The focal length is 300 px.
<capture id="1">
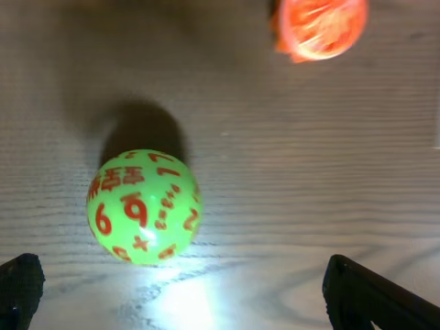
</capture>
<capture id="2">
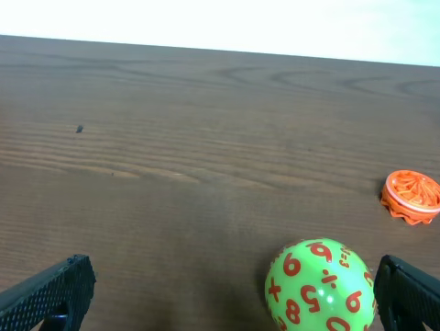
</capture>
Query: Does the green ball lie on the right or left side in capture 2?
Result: right
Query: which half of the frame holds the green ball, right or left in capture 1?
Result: left
